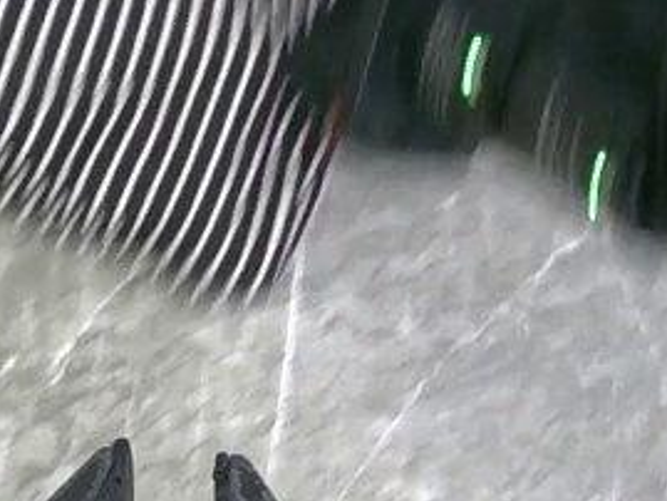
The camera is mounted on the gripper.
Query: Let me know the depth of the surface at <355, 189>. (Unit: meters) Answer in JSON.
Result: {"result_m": 0.506}
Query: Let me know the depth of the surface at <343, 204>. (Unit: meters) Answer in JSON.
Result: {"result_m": 0.500}
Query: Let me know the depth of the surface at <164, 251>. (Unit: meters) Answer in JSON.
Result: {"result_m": 0.433}
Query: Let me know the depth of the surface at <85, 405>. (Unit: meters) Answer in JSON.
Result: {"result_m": 0.397}
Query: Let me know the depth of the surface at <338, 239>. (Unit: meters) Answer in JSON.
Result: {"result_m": 0.493}
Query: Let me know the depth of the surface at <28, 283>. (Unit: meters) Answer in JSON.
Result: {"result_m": 0.394}
